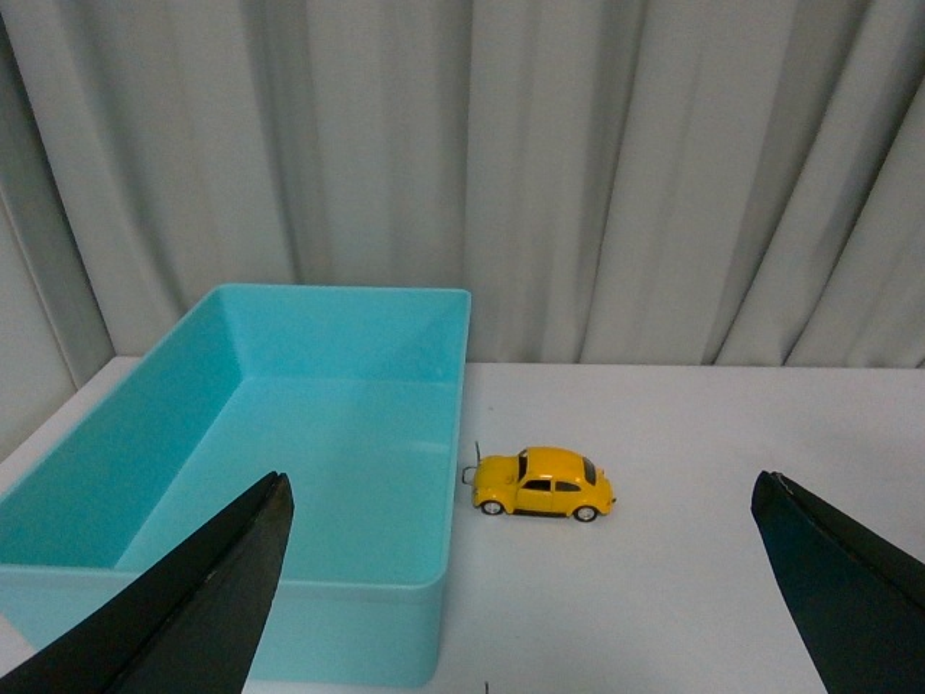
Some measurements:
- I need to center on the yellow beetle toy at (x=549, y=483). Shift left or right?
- right
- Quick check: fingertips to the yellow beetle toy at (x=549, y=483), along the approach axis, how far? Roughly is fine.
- approximately 24 cm
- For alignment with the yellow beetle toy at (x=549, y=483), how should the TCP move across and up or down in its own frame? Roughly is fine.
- right 6 cm, down 22 cm
